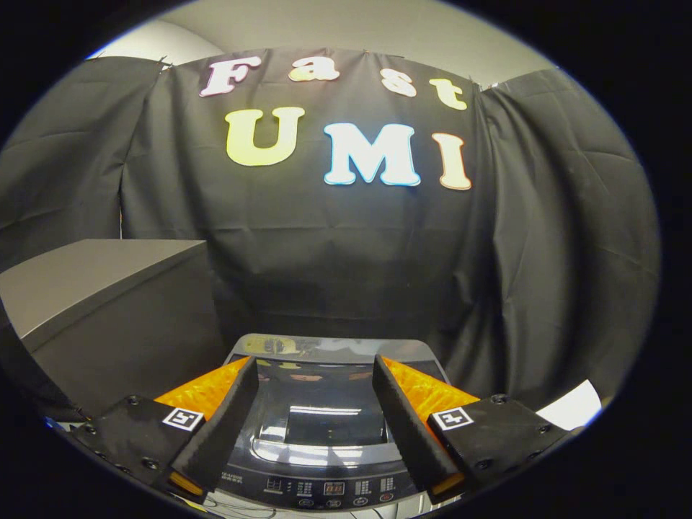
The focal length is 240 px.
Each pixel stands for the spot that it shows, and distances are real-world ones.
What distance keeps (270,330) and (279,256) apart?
1.179 ft

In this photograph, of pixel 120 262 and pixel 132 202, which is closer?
pixel 120 262

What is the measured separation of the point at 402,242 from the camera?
35.05 inches

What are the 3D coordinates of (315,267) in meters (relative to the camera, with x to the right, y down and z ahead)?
(-0.113, 0.035, 0.868)

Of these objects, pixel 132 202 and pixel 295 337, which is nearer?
pixel 295 337

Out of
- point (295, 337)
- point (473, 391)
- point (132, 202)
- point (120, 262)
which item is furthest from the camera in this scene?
point (473, 391)

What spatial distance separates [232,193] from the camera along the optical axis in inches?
30.64

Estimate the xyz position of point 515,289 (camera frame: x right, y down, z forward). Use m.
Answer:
(0.650, 0.118, 0.719)

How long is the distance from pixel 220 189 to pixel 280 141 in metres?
0.315

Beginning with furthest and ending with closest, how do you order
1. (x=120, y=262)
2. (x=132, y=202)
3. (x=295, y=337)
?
1. (x=132, y=202)
2. (x=295, y=337)
3. (x=120, y=262)

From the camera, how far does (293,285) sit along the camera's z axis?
34.19 inches

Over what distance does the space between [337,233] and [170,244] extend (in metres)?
0.625

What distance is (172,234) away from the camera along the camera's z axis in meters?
0.741

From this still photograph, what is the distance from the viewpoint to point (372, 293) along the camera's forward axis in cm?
91.8

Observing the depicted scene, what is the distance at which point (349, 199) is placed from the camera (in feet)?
2.777

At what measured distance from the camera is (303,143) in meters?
0.801

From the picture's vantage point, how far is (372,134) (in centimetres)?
80.5

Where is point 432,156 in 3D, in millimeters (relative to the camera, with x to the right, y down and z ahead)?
(366, -490, 847)

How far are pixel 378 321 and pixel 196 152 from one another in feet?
3.568

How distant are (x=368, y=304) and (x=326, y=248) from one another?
0.308 metres

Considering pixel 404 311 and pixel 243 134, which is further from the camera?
pixel 404 311

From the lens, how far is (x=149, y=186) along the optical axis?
648mm

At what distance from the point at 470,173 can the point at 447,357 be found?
3.315ft
